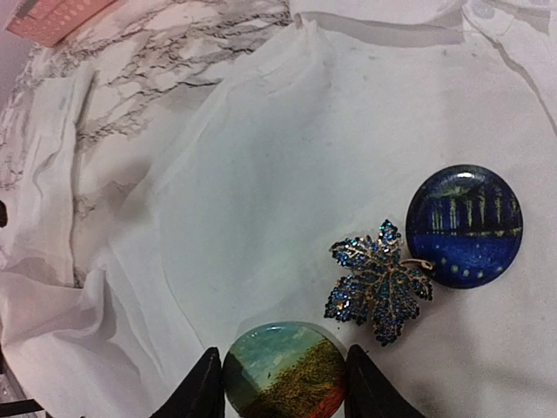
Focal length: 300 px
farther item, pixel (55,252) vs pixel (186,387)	Pixel (55,252).
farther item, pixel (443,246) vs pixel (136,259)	Pixel (136,259).
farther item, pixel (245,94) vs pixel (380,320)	Pixel (245,94).
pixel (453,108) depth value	4 in.
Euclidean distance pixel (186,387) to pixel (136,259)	4 in.
